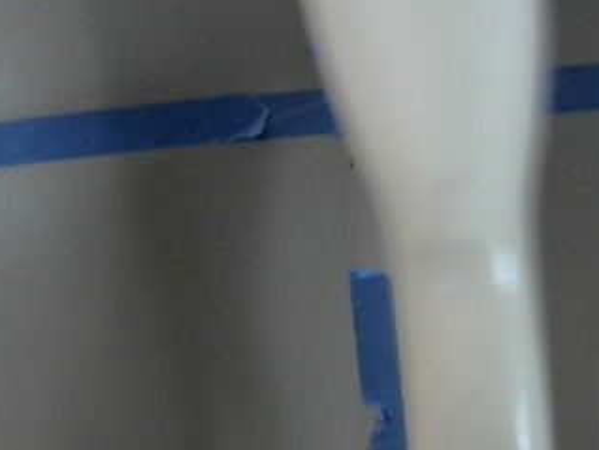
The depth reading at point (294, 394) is 210 mm.
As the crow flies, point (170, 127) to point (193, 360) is 55 mm.
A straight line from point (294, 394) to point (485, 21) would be 106 mm long.
